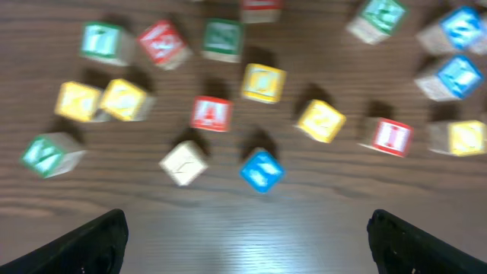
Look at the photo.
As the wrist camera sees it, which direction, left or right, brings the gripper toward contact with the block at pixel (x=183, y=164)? left
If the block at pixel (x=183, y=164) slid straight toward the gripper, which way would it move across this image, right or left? right
